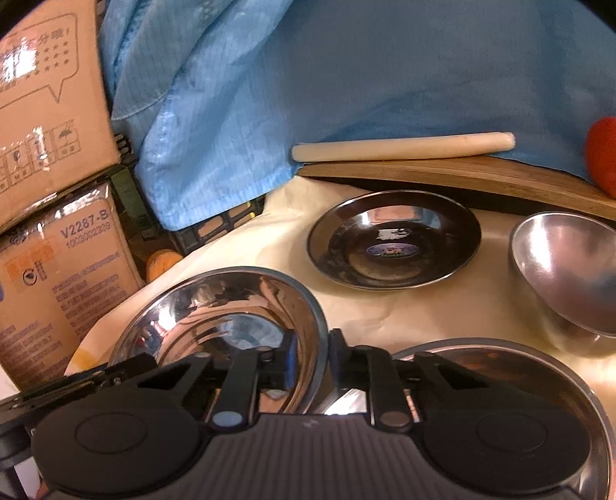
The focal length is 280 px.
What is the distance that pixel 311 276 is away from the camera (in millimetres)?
251

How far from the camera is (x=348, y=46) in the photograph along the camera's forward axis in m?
0.228

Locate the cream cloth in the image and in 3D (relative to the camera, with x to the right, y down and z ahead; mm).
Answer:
(385, 308), at (54, 30, 201)

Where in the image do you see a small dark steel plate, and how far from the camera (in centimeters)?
[393, 239], 27.4 centimeters

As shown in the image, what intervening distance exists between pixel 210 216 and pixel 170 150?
9.0 cm

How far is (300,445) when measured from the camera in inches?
1.90

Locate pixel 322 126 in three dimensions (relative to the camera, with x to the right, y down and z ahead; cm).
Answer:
(1.3, -15.8, 29.4)

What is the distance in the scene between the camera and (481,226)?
240 millimetres

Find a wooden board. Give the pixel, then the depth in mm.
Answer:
(462, 173), 215 mm

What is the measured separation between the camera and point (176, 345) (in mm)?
181

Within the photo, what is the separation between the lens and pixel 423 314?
0.615ft

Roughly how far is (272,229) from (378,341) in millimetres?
190

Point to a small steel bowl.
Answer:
(566, 269)

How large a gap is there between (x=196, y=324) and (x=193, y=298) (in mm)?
19

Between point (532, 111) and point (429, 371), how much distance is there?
0.925 feet

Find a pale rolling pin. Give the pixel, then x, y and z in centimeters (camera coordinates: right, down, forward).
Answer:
(400, 148), at (8.8, -11.6, 25.2)

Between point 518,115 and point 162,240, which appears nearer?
point 518,115

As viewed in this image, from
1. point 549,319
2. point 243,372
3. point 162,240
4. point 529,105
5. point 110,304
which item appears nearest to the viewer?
point 243,372

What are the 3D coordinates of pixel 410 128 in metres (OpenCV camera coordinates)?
(0.109, -0.150, 0.270)

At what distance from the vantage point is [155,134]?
0.206m

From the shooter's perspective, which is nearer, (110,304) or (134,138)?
(134,138)

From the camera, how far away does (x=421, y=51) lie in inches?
8.14
